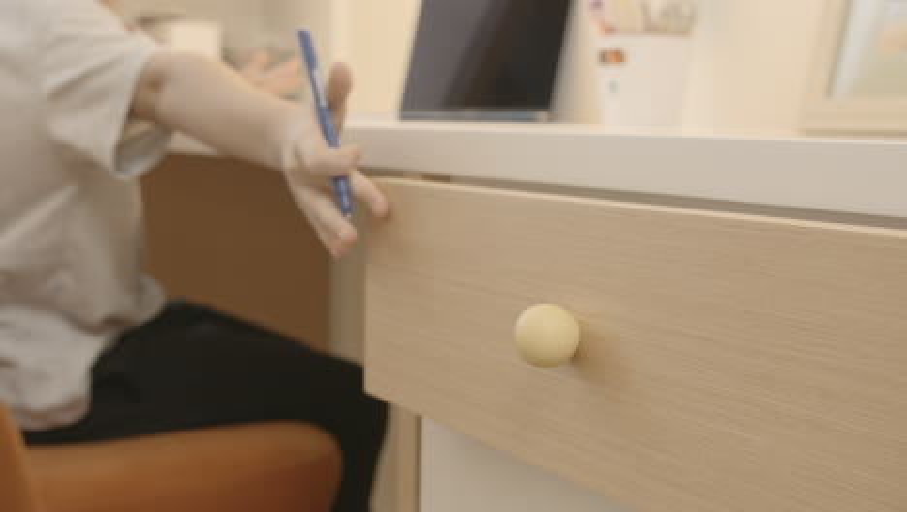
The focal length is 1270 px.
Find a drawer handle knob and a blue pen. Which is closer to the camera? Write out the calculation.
Drawer handle knob: pixel (547, 336), depth ≈ 69.7 cm
Blue pen: pixel (324, 117), depth ≈ 84.3 cm
Compare the depths: 69.7 < 84.3
Answer: drawer handle knob
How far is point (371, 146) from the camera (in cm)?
88.5
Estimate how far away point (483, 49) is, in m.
1.095
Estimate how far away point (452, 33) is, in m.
1.130
